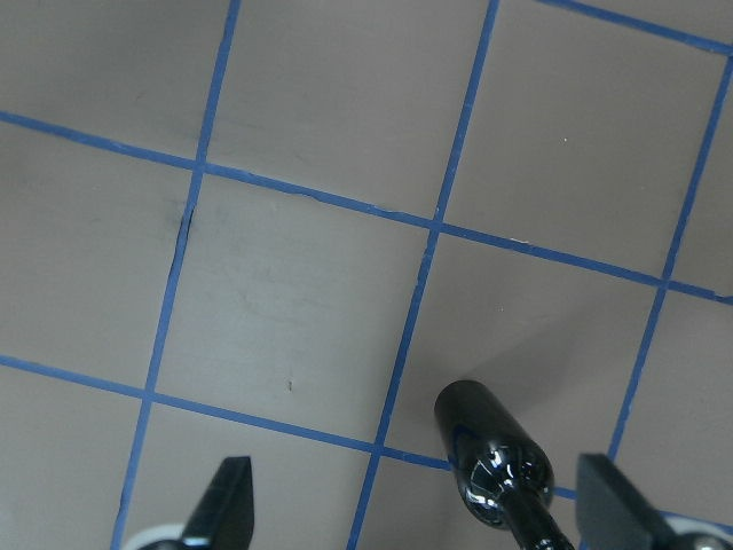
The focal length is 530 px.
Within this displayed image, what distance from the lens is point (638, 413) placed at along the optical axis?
551 mm

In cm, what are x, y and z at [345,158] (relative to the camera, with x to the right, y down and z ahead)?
(-2.6, -11.4, 52.2)

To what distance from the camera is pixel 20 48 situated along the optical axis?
1.658 feet

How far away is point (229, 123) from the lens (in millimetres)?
516

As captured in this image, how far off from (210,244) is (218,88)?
151mm

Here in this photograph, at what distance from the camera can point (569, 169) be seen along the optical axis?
20.75 inches

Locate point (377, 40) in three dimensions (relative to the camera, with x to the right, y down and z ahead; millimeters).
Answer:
(6, -226, 512)

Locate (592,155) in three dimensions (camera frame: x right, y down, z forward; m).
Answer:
(0.220, -0.118, 0.526)

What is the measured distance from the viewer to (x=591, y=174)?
52.8 cm

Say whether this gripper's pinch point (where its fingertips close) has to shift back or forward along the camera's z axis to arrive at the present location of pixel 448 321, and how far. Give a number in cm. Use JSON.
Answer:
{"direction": "forward", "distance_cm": 37.8}

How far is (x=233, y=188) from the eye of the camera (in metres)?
0.522

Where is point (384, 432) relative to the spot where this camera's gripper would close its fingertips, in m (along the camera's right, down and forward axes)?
(0.001, 0.105, 0.387)

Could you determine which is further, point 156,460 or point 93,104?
point 156,460

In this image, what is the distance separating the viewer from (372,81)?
516 millimetres

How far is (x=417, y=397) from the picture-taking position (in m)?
0.545

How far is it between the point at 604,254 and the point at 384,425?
283 mm

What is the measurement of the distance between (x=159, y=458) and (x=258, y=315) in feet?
0.594

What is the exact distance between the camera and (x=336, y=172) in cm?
52.3

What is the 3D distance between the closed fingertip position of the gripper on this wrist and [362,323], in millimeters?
377

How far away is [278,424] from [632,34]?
524mm

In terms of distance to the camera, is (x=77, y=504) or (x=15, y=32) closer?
(x=15, y=32)

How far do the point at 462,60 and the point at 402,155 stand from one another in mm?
108

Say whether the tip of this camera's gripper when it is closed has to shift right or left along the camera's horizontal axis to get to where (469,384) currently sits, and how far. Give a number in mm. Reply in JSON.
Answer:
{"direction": "right", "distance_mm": 86}

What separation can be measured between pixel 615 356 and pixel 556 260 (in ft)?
0.390
